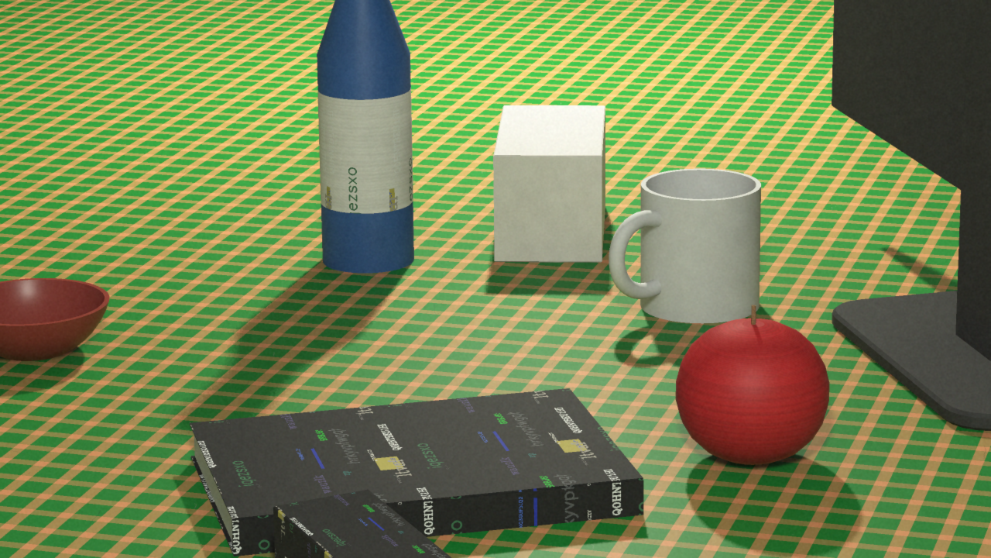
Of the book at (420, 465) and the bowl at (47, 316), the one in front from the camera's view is the book.
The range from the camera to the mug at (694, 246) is 1.86 metres.
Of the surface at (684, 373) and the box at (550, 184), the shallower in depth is the surface at (684, 373).
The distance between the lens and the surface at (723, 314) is 1.87 metres.
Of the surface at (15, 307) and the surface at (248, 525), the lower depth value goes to the surface at (248, 525).
